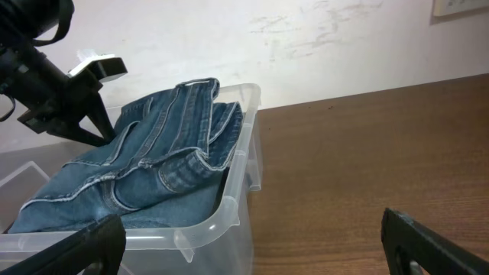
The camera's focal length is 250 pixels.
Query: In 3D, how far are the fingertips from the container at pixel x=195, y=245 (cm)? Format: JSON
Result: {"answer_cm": 7}
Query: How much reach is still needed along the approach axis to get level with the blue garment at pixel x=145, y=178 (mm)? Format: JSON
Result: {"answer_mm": 118}
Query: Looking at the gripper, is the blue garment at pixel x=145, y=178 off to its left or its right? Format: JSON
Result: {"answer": "left"}
